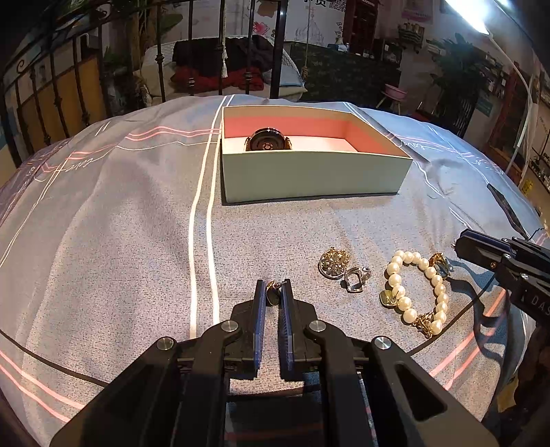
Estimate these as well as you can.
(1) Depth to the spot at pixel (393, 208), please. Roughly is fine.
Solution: 194 mm
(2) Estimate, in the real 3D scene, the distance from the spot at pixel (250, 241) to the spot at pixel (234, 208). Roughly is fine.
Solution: 39 mm
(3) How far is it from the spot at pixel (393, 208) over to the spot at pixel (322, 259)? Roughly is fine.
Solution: 114 mm
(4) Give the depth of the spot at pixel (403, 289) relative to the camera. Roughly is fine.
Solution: 119 mm
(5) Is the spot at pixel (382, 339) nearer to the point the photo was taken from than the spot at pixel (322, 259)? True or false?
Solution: True
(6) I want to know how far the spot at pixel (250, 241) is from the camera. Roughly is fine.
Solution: 149 mm
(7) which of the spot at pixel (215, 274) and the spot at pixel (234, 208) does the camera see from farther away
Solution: The spot at pixel (234, 208)
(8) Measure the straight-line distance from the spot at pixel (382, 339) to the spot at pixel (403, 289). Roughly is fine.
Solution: 70 mm
